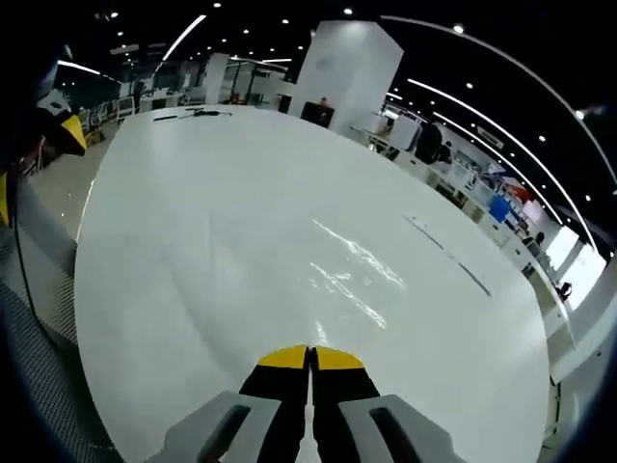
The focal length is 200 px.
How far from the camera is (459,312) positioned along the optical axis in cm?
25.0

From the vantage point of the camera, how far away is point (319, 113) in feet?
6.981

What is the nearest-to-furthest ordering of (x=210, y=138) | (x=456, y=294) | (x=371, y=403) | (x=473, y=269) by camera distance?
(x=371, y=403), (x=456, y=294), (x=473, y=269), (x=210, y=138)

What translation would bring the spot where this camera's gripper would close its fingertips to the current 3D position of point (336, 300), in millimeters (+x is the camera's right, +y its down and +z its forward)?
(18, 2, 81)

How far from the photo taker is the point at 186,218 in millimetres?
230

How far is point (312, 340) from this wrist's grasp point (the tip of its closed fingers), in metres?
0.049

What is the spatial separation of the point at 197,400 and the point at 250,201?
27.1 centimetres

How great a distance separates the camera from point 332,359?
0.084m

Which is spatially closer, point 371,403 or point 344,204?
point 371,403

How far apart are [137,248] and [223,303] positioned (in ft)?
0.419

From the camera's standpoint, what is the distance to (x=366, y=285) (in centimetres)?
23.8

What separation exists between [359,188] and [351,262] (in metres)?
0.279

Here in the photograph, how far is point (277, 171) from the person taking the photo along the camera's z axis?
16.31 inches

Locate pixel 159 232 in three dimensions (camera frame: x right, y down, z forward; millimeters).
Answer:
(-181, -17, 198)

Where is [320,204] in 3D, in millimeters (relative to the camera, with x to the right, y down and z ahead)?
(20, -73, 351)

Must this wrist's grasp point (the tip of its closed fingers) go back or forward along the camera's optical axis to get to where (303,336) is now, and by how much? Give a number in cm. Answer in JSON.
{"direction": "forward", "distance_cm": 4.1}

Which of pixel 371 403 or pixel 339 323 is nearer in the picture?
pixel 371 403

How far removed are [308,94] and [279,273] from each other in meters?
2.963

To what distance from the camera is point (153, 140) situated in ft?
1.347

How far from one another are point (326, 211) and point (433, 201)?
1.877 ft

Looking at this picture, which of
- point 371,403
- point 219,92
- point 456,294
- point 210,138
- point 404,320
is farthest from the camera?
point 219,92

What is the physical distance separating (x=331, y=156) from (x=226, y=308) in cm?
60.3

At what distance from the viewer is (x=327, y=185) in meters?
0.426

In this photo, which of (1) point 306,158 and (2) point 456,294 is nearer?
(2) point 456,294

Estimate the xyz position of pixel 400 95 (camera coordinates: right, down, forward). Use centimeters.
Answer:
(262.6, -432.5, 421.0)

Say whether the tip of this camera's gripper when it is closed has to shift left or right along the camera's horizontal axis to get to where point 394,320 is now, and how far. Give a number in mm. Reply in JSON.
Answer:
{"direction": "right", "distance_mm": 87}

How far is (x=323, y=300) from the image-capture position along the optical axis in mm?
205
